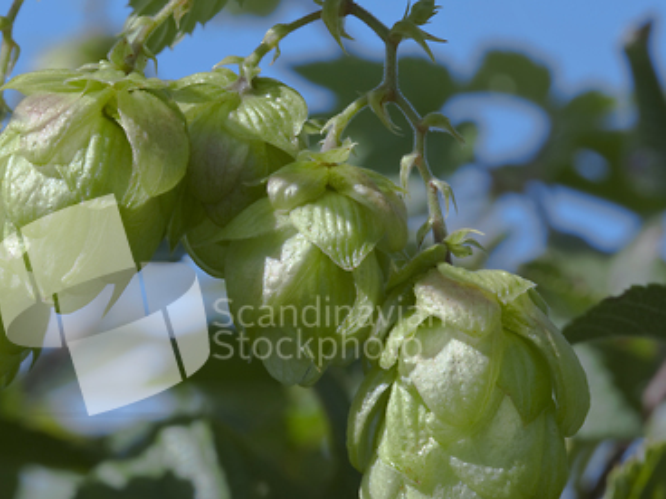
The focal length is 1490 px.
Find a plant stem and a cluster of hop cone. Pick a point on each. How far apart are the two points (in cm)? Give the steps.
Plant stem: at (411, 116), depth ≈ 18.7 cm
Cluster of hop cone: at (270, 259), depth ≈ 17.4 cm
Gap across the image ≈ 2.6 cm
Depth gap = 18.7 − 17.4 = 1.3 cm
Straight-line distance = √(gap across the image² + depth gap²) = √(2.6² + 1.3²) = 2.9 cm
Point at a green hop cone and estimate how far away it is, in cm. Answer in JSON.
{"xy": [469, 420], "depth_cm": 16.9}
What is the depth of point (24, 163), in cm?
16.8
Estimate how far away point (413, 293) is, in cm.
17.8
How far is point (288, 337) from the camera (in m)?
0.178
